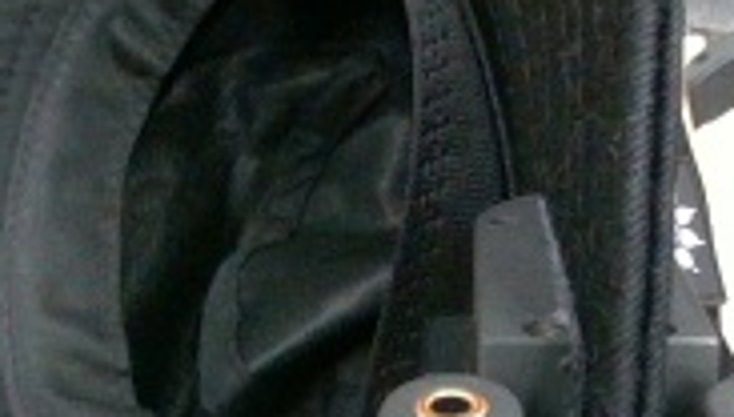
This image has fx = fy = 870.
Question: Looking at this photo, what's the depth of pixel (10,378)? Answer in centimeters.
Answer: 22.5

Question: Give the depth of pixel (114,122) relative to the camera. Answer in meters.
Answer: 0.248

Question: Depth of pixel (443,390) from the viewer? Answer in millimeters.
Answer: 71

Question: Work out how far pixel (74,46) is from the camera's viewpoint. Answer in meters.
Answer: 0.245

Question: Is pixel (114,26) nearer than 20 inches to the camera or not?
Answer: Yep

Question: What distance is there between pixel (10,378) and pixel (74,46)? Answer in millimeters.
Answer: 88

